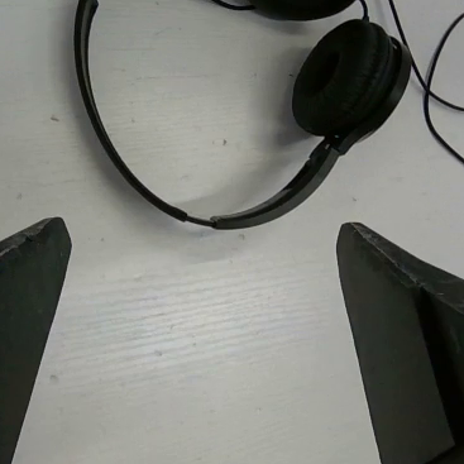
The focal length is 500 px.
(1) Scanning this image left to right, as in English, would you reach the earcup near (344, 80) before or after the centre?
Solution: After.
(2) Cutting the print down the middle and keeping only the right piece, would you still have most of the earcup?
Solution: Yes.
